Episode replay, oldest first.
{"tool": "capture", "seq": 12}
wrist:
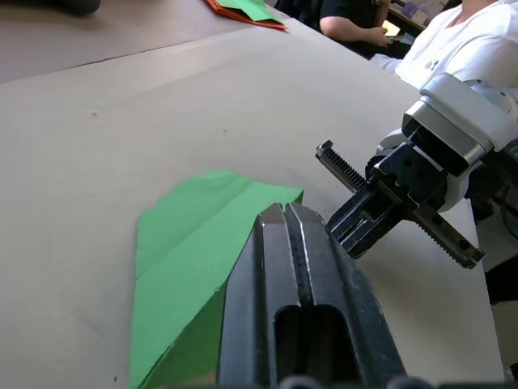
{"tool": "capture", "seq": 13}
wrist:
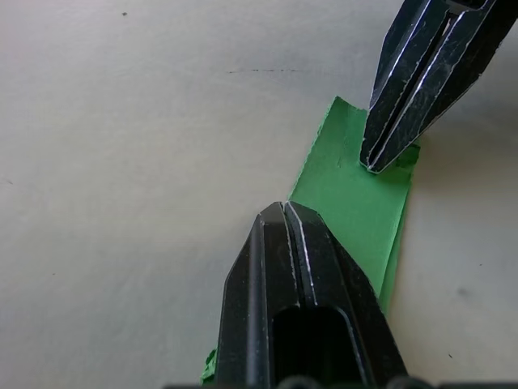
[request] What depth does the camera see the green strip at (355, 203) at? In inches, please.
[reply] 4.2
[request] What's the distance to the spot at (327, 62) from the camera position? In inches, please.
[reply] 5.3
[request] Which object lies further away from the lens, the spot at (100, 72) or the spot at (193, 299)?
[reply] spot at (100, 72)
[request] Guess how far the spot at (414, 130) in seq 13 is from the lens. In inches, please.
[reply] 3.8
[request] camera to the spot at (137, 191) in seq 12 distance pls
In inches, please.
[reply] 8.1
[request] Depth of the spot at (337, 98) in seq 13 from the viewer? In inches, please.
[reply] 4.9
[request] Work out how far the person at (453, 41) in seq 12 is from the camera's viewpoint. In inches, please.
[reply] 33.7
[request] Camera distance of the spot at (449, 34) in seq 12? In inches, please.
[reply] 34.1
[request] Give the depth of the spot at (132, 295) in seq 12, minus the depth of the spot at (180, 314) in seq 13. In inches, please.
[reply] 2.9
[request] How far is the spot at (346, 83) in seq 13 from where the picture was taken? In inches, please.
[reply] 5.0
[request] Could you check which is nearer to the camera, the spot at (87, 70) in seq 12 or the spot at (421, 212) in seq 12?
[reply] spot at (421, 212) in seq 12
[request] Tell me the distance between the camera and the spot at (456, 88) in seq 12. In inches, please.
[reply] 6.7
